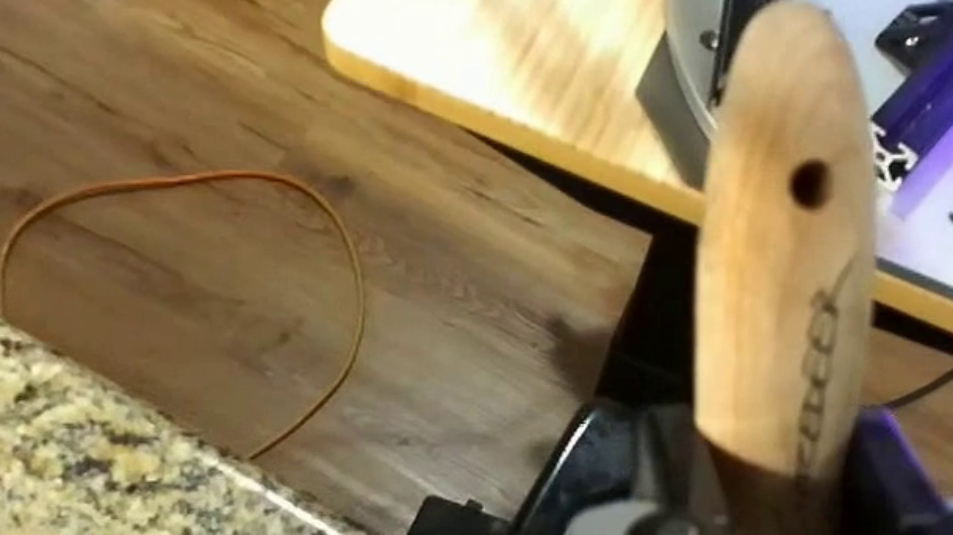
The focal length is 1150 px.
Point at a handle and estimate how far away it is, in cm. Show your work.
Position in the image: (786, 227)
Opposite edges: (696, 310), (868, 321)
Span in pixels = sqrt((868 - 696)^2 + (321 - 310)^2) = 172 px
Physical span: about 2.2 cm
Distance = focal length * physical span / span in pixels = 1150 * 2.2 / 172 = 14.7 cm
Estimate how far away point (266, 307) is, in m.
1.407
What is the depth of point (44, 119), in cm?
147.3
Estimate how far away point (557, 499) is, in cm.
37.0
